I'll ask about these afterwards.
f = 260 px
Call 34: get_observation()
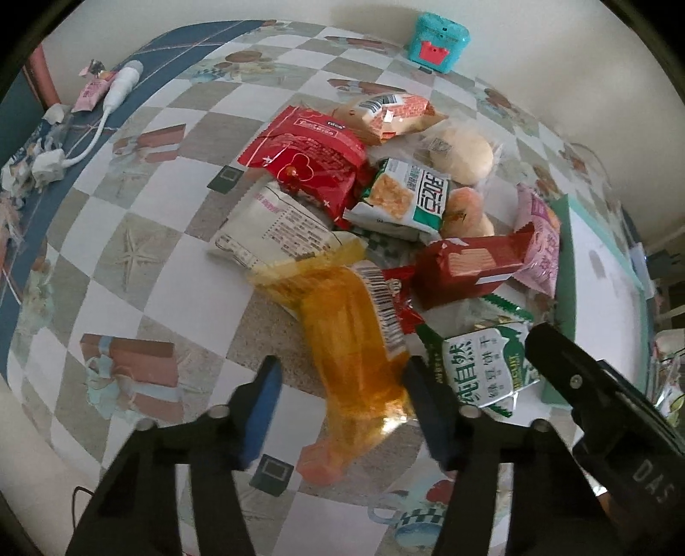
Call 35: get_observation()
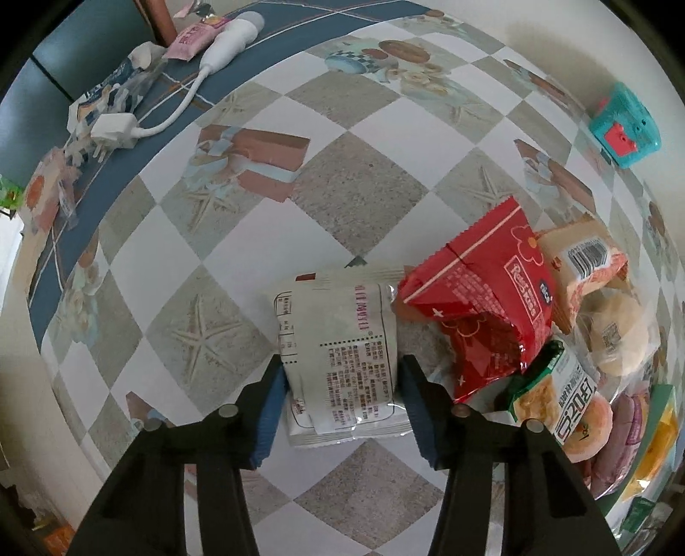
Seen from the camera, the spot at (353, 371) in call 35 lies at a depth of 104mm.
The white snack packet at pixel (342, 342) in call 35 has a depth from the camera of 105mm.
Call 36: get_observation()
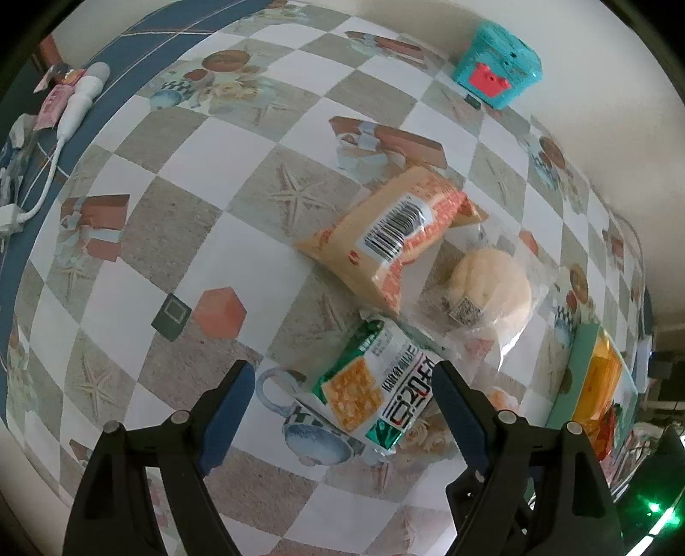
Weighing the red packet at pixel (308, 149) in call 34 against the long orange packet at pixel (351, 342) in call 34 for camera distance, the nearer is the long orange packet.
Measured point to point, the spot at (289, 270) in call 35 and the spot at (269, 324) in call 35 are 30mm apart.
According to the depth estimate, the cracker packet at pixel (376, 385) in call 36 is 125mm from the camera.
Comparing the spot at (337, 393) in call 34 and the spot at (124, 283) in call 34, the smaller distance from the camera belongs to the spot at (337, 393) in call 34.
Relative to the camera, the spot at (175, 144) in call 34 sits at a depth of 172mm.
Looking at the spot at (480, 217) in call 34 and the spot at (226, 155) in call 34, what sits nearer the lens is the spot at (480, 217) in call 34.
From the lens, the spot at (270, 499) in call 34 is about 118mm away.
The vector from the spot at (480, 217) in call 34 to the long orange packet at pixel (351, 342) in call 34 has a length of 121mm.
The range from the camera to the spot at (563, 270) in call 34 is 198mm.
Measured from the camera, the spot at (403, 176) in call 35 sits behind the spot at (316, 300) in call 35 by 32mm.
